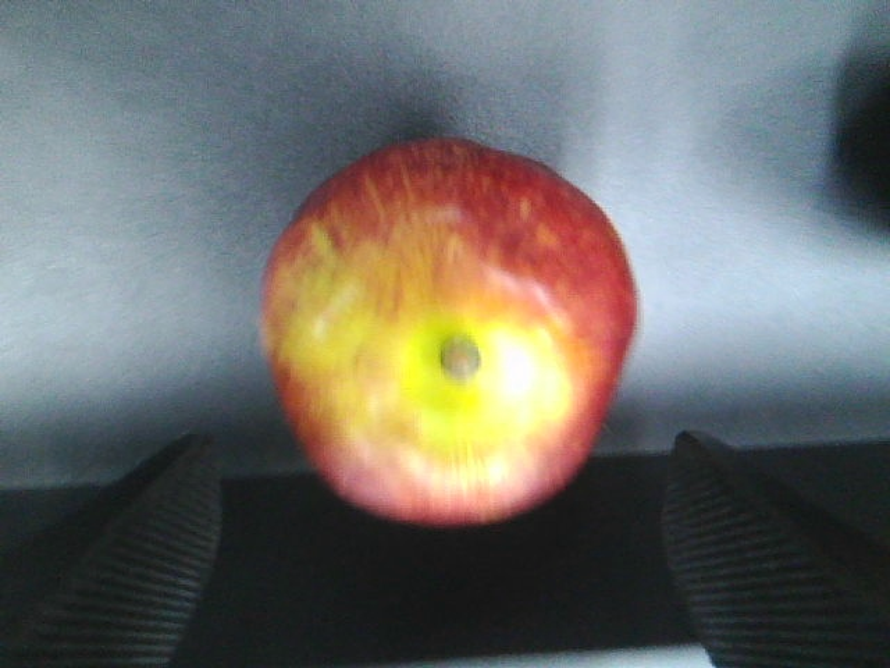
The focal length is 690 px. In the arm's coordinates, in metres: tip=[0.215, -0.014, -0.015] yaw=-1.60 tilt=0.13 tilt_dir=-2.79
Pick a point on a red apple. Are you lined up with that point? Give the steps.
Red apple: pixel (452, 336)
Going straight down, the gripper lands at: (446, 488)
Gap right in the picture ≈ 0.000 m
Gap up in the picture ≈ 0.030 m
Picture right, in the arm's axes = (cos(yaw), sin(yaw)) = (cos(-1.60), sin(-1.60)) = (-0.029, -1.000)
Picture up, in the arm's axes = (-sin(yaw), cos(yaw)) = (1.000, -0.029)
Move = gap right × picture right + gap up × picture up = 0.000 × (-0.029, -1.000) + 0.030 × (1.000, -0.029) = (0.030, -0.001) m
Target = tip + move = (0.215, -0.014) + (0.030, -0.001) = (0.245, -0.015) m
Distance to move = √(0.030² + (-0.001)²) = 0.030 m
Lined up (within 0.02 m)? 0.030 ≥ 0.02, so no
